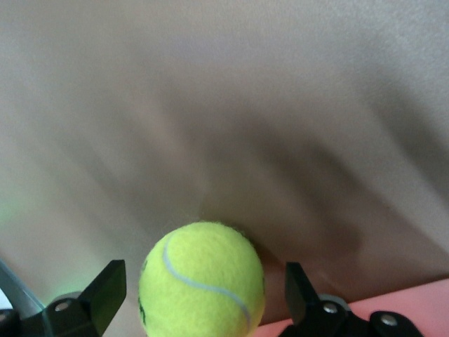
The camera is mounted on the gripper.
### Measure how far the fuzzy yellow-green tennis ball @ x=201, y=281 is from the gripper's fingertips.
4.6 cm

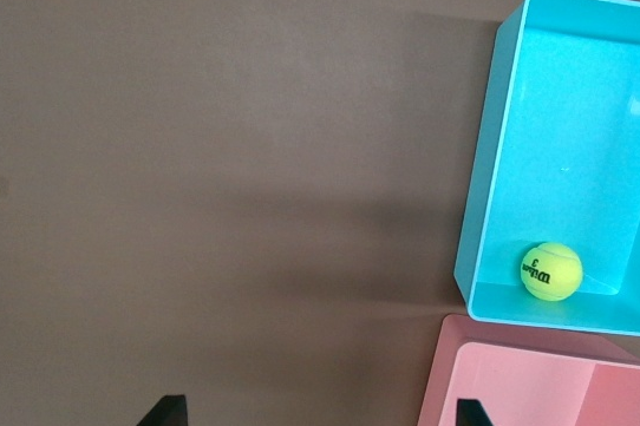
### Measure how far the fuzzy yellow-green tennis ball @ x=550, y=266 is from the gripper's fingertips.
41.7 cm

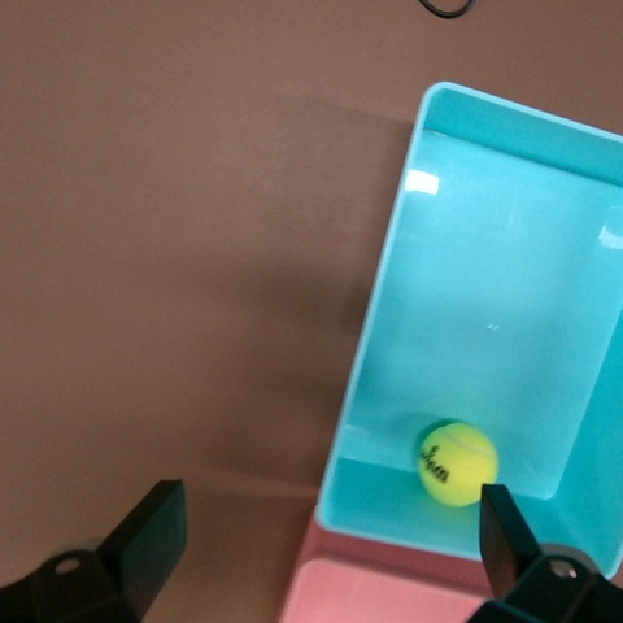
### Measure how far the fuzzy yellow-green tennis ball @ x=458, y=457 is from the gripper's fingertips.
26.5 cm

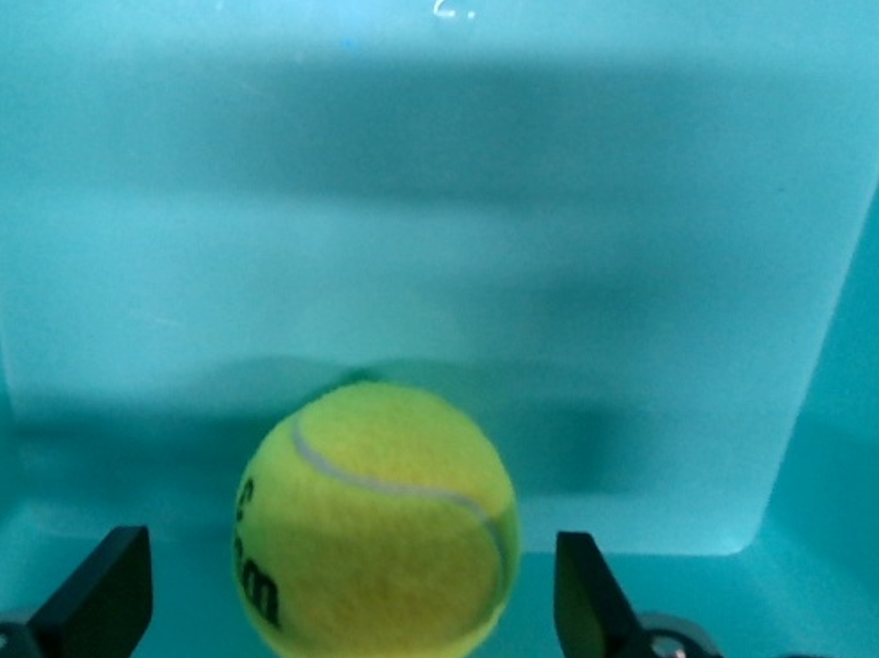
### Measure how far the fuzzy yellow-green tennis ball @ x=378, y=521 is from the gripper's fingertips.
2.7 cm

